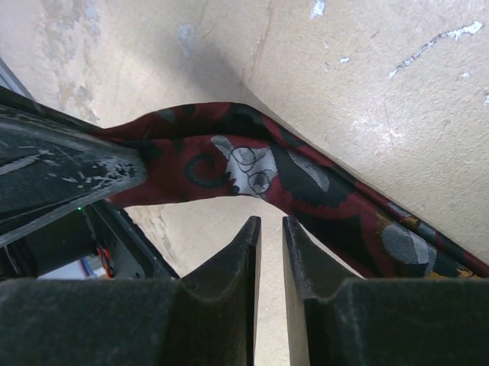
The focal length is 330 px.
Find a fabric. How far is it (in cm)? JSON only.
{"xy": [218, 152], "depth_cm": 14.9}
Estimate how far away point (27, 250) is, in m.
0.28
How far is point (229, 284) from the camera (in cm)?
7.4
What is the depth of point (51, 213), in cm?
12.4
